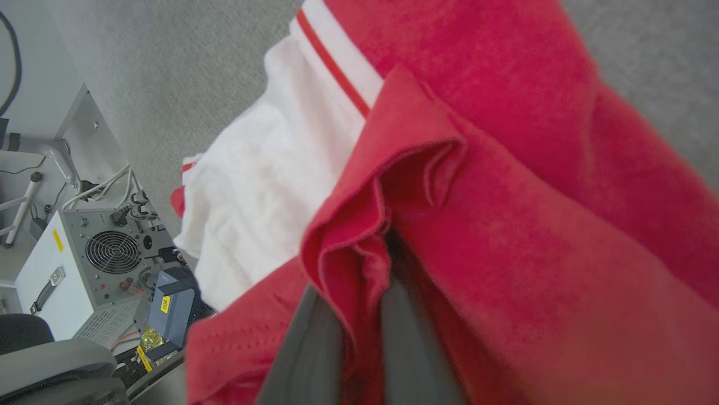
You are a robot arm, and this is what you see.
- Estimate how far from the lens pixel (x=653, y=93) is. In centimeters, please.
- 7.0 centimeters from the camera.
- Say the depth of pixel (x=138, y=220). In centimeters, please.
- Pixel (x=138, y=220) sits about 66.6 centimeters away.
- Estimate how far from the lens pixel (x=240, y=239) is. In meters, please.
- About 0.127 meters from the camera.
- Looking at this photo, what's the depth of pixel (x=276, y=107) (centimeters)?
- About 12.0 centimeters.
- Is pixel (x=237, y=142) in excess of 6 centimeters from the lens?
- yes
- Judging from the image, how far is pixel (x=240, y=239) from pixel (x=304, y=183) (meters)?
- Somewhere around 0.042 meters.
